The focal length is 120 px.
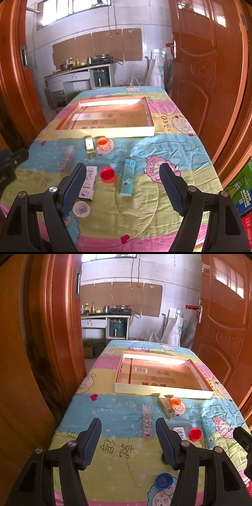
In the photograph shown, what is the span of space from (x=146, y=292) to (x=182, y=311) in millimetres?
727

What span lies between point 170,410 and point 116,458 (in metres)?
0.158

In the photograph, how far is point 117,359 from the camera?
0.485 m

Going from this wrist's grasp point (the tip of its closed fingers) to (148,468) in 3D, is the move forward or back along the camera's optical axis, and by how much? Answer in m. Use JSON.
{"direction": "forward", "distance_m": 0.031}

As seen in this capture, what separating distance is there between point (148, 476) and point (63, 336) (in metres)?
0.334

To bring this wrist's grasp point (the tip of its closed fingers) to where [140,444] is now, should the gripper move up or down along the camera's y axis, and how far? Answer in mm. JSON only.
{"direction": "down", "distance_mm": 77}

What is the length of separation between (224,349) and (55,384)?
37.27 inches

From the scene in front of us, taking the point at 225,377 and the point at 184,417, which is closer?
the point at 184,417

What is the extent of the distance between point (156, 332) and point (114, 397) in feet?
6.811

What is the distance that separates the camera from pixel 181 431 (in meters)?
0.210

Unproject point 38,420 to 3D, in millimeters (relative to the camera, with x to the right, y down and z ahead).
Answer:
(-169, 73, 172)

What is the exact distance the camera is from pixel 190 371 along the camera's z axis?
434 millimetres

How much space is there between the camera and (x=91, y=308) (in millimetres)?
1896

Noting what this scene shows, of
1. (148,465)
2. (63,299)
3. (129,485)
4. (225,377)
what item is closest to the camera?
(129,485)

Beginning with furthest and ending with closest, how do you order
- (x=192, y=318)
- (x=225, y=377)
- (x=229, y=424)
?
(x=192, y=318) → (x=225, y=377) → (x=229, y=424)

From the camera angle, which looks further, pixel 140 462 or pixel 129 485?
pixel 140 462

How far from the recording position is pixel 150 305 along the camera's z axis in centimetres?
182.6

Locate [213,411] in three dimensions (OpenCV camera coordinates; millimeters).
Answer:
(250, 85, 264)

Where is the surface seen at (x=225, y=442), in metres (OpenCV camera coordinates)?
(0.240, 0.144, 0.180)

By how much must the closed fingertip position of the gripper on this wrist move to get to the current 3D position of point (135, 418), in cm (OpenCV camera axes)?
(1.8, 3.9, 12.3)

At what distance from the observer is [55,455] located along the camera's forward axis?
0.061m

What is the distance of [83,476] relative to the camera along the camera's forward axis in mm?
139

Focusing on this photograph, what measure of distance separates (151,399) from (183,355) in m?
0.440

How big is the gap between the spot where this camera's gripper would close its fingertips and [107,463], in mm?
109

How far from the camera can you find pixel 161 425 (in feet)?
0.323

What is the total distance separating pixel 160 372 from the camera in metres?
0.400

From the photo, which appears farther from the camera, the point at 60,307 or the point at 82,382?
the point at 82,382
